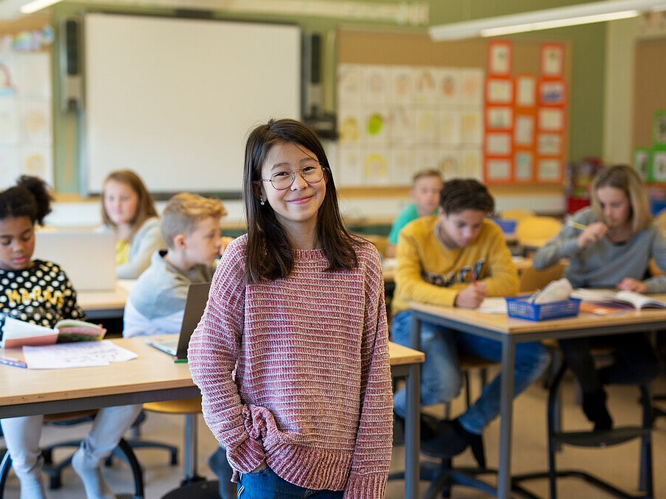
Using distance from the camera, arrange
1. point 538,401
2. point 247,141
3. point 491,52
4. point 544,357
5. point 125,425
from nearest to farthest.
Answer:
point 247,141 < point 125,425 < point 544,357 < point 538,401 < point 491,52

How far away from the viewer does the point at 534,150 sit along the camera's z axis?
700cm

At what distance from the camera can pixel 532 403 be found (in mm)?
4183

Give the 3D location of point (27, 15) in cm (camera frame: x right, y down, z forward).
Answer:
(-203, -156, 520)

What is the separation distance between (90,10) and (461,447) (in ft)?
13.2

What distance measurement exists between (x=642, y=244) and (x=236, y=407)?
2.38m

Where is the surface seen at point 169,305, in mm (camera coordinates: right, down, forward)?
(-500, 172, 2413)

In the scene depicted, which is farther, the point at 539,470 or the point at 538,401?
the point at 538,401

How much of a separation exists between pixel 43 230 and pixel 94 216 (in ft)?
6.41

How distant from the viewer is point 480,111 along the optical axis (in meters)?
6.78

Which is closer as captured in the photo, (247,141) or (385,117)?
(247,141)

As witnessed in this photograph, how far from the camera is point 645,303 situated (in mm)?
2862

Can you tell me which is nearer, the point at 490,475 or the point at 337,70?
the point at 490,475

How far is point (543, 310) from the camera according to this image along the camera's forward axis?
260 centimetres

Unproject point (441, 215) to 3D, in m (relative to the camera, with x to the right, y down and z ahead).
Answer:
(0.40, -0.13, 2.95)

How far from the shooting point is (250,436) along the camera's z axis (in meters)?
1.43

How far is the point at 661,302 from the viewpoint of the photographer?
2.93 m

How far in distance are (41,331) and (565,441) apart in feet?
6.03

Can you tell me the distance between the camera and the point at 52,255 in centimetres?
297

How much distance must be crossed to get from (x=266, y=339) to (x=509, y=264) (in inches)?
69.6

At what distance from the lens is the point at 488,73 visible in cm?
676

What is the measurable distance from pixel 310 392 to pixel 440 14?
18.3ft

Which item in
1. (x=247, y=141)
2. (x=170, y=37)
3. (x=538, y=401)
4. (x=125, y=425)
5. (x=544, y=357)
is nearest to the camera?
(x=247, y=141)
